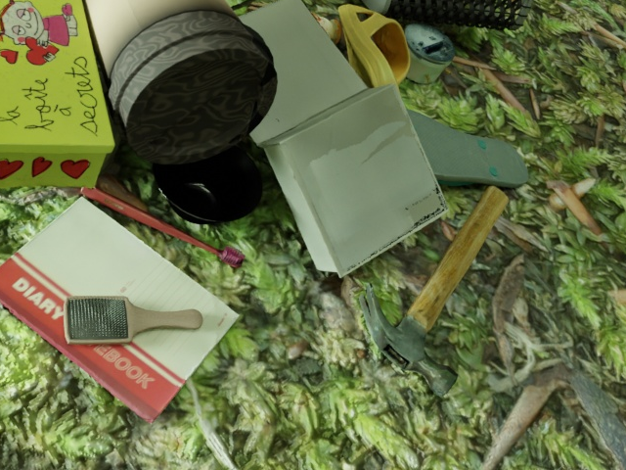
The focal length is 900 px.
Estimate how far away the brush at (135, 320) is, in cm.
86.0
